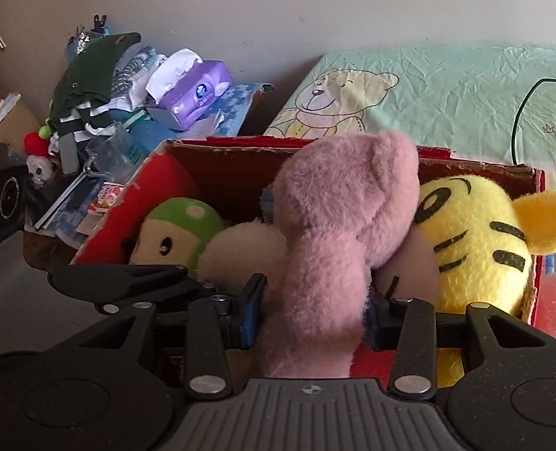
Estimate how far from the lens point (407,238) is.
I'd estimate 13.2 centimeters.
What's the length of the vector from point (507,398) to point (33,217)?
About 91.2 centimeters.
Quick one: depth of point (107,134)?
About 58.8 centimeters.
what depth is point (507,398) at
About 4.6 centimeters.
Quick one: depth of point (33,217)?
About 69.6 centimeters from the camera.
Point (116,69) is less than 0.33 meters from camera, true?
no
